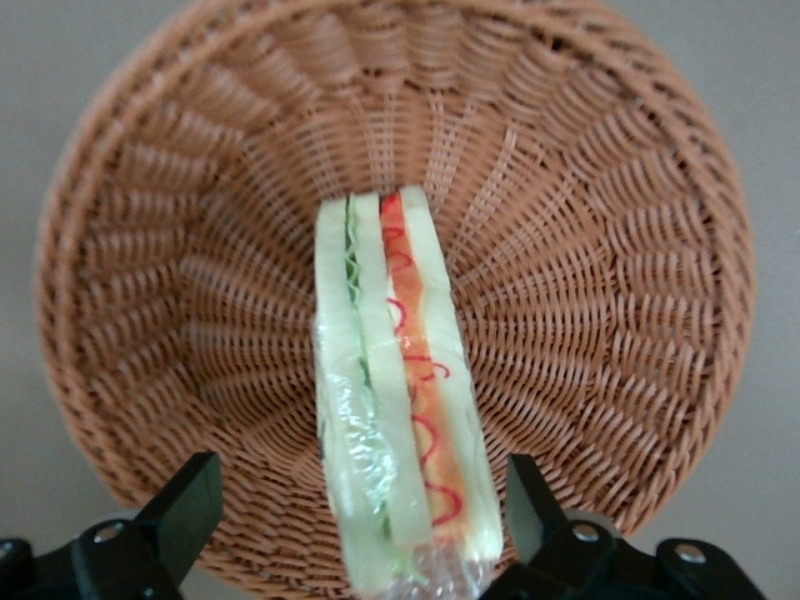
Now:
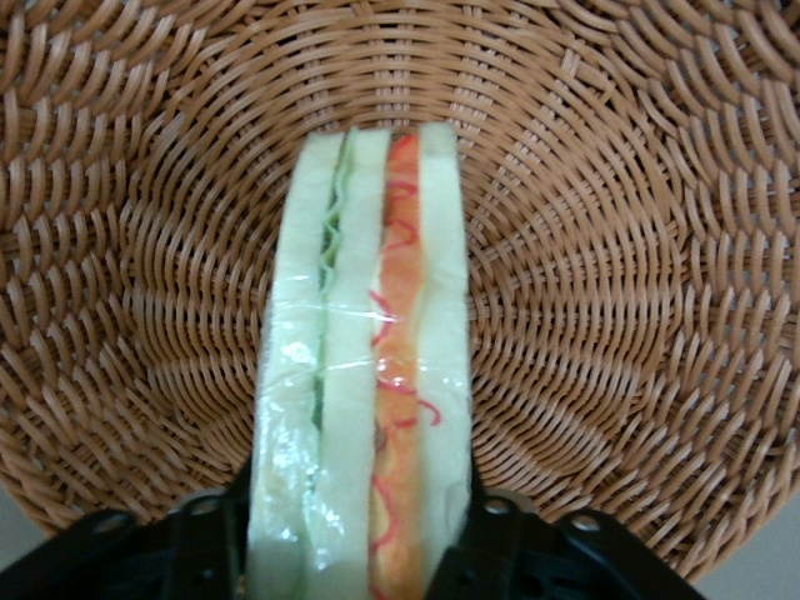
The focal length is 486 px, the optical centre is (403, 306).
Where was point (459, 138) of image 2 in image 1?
[433, 196]
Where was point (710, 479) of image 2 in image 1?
[647, 443]
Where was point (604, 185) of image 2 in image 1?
[545, 223]
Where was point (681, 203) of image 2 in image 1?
[605, 233]
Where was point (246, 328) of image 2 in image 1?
[280, 348]
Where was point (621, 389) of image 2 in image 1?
[576, 379]
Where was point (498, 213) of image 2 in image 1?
[466, 248]
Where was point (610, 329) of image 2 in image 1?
[561, 332]
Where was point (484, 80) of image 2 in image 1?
[448, 154]
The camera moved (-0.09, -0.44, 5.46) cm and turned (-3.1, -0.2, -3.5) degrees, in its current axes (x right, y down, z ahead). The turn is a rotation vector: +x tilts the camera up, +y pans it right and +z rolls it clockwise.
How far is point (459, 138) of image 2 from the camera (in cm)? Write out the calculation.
Match in image 1: (433, 196)
Lens distortion: small
Without the rotation = (433, 196) rotated by (3.1, 0.2, 3.5) degrees = (443, 170)
Disparity in y = 170 - 138 = 32 px
Pixels from centre = 170 - 306 = -136 px
Depth = (focal length * move down - pixels from centre * move ahead) / disparity = (486 * (-0.44) - (-136) * 5.46) / 32 = (-213.84 - (-742.56)) / 32 = 528.72 / 32 = 16.5 cm
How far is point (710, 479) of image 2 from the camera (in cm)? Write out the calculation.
Match in image 1: (647, 443)
Lens distortion: small
Without the rotation = (647, 443) rotated by (3.1, 0.2, 3.5) degrees = (638, 430)
Disparity in x = 638 - 710 = -72 px
Pixels from centre = 638 - 403 = 235 px
Depth = (focal length * move right - pixels from centre * move ahead) / disparity = (486 * (-0.09) - 235 * 5.46) / (-72) = (-43.74 - 1283.1) / (-72) = -1326.84 / (-72) = 18.4 cm
